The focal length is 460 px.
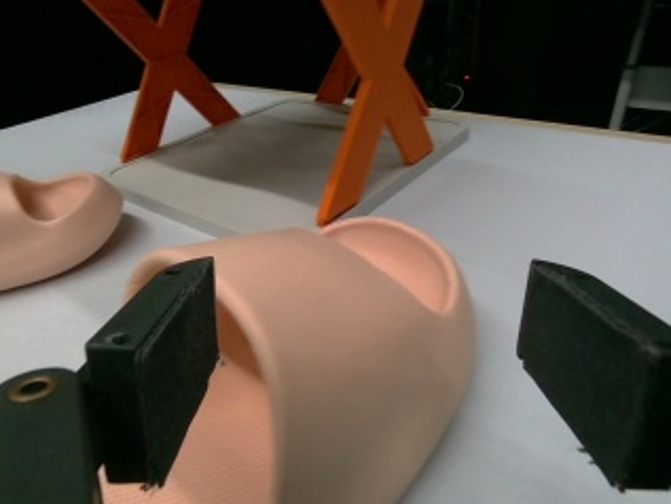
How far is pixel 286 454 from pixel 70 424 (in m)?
0.065

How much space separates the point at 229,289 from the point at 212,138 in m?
0.365

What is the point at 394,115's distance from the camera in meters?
0.314

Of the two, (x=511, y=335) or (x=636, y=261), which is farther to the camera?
(x=636, y=261)

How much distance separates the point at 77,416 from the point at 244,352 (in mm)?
142

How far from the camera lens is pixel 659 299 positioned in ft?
0.763

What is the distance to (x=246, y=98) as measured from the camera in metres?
0.631

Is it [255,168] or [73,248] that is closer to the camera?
[73,248]

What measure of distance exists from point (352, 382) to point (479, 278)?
0.150m

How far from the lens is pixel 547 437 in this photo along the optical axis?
17.4 centimetres

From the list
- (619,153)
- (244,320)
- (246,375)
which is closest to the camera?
(244,320)

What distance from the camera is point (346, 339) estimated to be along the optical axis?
134mm

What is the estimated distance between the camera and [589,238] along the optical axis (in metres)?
0.282

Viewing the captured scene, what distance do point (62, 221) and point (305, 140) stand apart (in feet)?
0.745

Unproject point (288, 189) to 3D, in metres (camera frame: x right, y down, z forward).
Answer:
(-0.035, -0.047, 0.344)

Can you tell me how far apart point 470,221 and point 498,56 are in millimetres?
1773

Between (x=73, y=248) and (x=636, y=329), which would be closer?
(x=636, y=329)

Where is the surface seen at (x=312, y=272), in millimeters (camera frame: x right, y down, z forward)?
(-8, 7, 151)

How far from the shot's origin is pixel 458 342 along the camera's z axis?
17.4 cm

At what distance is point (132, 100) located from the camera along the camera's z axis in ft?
2.136

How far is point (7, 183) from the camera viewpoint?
0.903ft

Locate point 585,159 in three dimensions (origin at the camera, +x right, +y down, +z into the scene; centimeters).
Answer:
(20.1, -7.4, 37.4)

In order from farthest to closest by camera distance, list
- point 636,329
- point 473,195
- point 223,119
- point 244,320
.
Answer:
point 223,119, point 473,195, point 244,320, point 636,329
